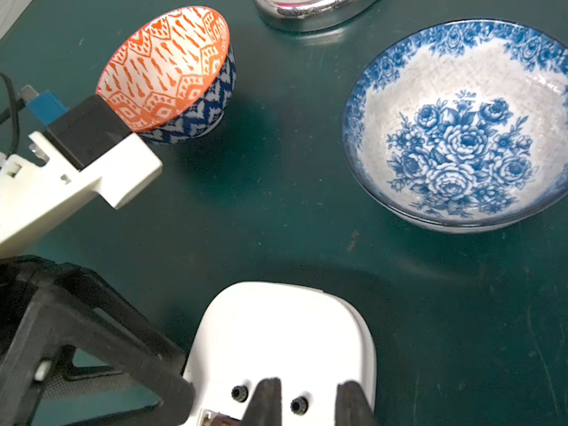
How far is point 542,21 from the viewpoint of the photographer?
251 mm

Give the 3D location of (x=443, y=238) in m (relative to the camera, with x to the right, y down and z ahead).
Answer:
(0.096, 0.014, 0.209)

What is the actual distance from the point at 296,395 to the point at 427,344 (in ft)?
0.246

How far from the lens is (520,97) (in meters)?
0.196

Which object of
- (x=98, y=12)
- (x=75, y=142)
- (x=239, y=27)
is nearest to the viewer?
(x=75, y=142)

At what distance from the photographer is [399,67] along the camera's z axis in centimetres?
21.0

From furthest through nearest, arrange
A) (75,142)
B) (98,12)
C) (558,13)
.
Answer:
(98,12) → (558,13) → (75,142)

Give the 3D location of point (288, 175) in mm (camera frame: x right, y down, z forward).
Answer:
(5, -27, 263)

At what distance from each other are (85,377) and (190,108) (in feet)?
0.522

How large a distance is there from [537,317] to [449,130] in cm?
10.7

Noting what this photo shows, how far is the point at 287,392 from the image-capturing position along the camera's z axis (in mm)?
168

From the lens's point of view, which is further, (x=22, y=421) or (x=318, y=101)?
(x=318, y=101)

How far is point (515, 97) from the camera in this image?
0.198 meters

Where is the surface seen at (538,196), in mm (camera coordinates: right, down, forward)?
(122, -7, 164)

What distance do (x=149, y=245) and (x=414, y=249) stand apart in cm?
19.5

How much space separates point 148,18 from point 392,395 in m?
0.454

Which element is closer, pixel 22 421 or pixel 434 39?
pixel 22 421

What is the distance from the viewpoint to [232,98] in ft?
1.049

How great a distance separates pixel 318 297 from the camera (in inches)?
7.10

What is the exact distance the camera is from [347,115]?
0.198 metres

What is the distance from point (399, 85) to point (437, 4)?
0.438 feet

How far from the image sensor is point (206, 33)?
281mm

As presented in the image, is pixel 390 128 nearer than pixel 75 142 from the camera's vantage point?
No
